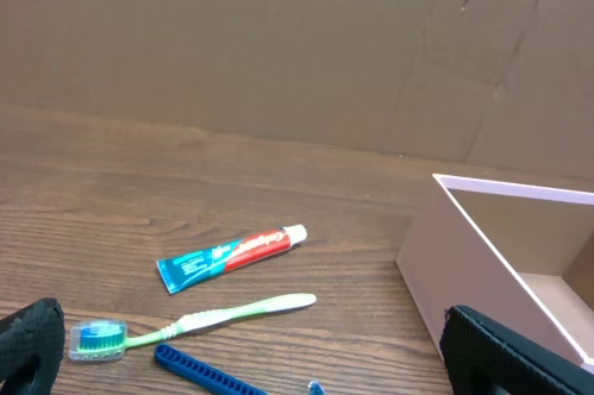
gripper to the green toothbrush: go left or go right?
left
Could you work out how far sideways the hand needs to shift to line up with the blue razor?
left 2.7 cm
Estimate the distance between the camera and the green toothbrush.
roughly 28.6 cm
right shift needed to reach the toothpaste tube? Return a boolean.
false
What vertical jog, in the gripper's frame, puts the fingertips in line with the blue razor?
down 14.9 cm
Is the blue razor still farther away than 16 cm along the line the tool tip is pointing? Return a boolean.
false
Robot, how far forward along the approach axis is the toothpaste tube from your fingertips?
roughly 20.8 cm
Am I supposed to move up or down in my camera frame to point at the green toothbrush?
down
